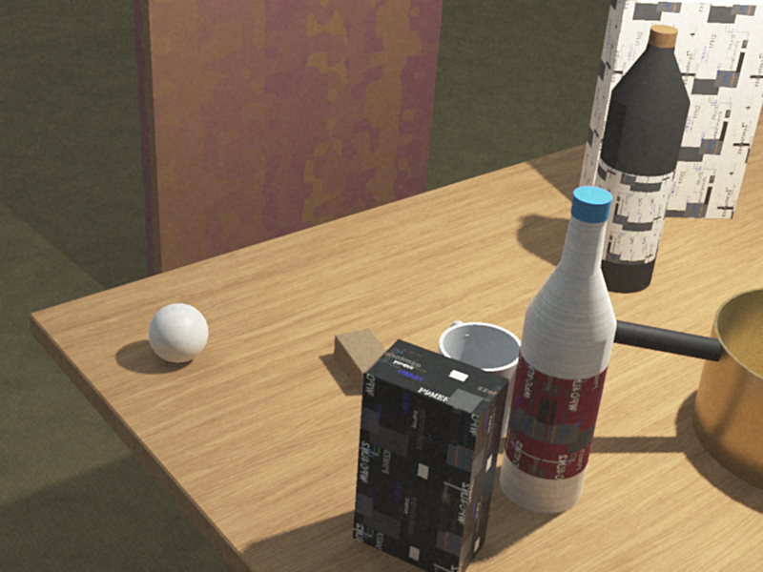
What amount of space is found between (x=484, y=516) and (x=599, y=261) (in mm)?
234

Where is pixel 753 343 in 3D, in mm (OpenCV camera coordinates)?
(391, 61, 1165)

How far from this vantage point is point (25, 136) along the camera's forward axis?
3.054 meters

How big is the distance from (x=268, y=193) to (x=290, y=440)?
4.165 feet

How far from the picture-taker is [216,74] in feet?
6.773

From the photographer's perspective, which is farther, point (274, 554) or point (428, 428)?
point (274, 554)

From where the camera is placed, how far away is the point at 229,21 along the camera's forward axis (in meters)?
2.030

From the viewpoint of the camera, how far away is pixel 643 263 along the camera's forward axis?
1311 millimetres

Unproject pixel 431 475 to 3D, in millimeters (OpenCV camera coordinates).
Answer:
(39, 149, 875)

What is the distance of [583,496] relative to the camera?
1.019m

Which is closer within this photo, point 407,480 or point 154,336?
point 407,480

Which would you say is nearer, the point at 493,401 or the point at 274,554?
the point at 493,401

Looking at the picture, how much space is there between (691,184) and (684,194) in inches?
0.68

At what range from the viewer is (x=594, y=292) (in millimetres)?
895

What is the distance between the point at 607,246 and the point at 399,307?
25.6cm

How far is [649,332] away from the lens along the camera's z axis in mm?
1028

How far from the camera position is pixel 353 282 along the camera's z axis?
1.311 metres

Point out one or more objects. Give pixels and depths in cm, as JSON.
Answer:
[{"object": "bottle", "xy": [561, 369], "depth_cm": 91.3}]
